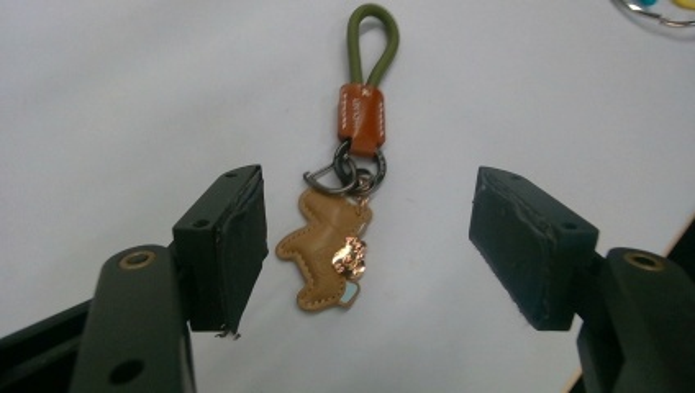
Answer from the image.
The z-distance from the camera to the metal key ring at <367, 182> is 6.9 inches.
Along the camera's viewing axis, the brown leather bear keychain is 6.3 inches out.
